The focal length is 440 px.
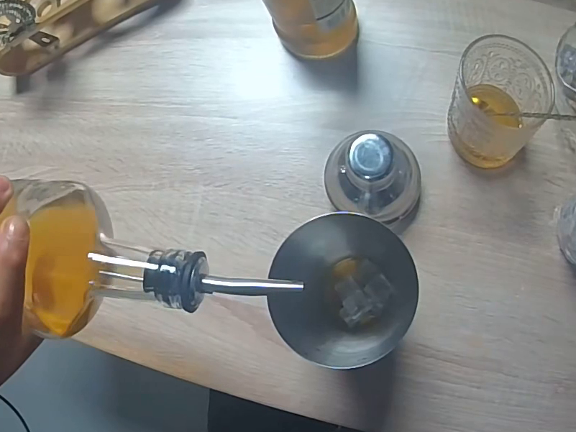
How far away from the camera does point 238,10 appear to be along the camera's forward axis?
0.463 metres

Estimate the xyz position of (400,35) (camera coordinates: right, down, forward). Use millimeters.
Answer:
(123, -179, 413)

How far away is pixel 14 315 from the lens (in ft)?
0.554

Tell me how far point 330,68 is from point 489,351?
303 mm

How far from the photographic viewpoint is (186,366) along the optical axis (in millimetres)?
402

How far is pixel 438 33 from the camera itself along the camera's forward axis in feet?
1.328

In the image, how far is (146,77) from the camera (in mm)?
469

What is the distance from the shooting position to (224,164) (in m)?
0.431

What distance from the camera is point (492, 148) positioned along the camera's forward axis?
332 millimetres

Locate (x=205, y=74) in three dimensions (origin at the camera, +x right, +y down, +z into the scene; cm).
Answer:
(-8.3, -15.3, 45.3)

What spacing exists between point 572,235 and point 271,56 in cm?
33.9

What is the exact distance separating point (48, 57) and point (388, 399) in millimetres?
569

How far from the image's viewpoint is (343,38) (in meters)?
0.414

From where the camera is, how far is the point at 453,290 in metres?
0.368

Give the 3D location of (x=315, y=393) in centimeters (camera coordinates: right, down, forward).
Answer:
(3.1, 15.7, 37.6)
